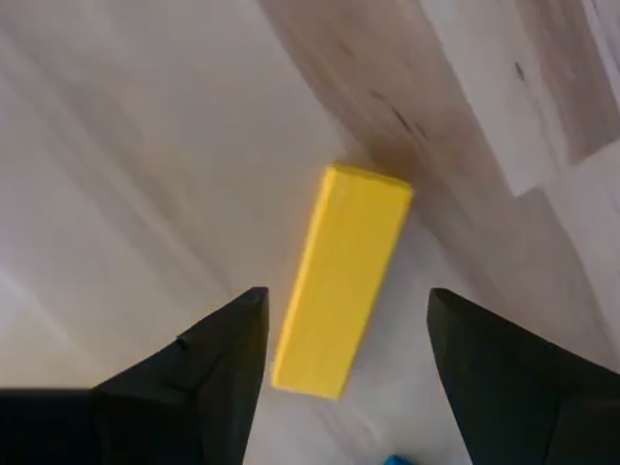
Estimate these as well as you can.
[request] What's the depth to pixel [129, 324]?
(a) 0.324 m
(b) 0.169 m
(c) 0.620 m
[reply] (b)
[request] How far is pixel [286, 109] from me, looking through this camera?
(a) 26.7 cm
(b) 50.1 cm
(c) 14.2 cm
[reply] (c)
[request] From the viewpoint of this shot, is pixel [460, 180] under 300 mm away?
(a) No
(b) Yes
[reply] (b)
